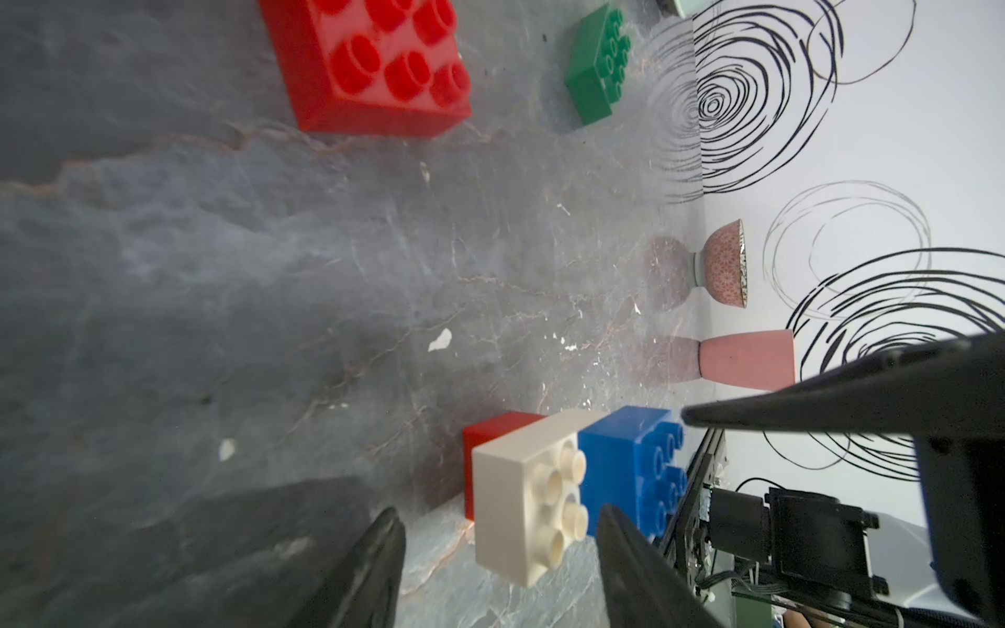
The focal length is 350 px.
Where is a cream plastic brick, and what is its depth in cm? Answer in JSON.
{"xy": [528, 467], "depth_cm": 9.4}
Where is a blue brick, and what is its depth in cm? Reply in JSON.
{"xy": [629, 443], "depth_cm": 10.8}
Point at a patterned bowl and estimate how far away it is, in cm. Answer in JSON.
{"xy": [720, 262], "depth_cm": 46.9}
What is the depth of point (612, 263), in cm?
25.5
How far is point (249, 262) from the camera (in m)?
0.079
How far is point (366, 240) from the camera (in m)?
0.102
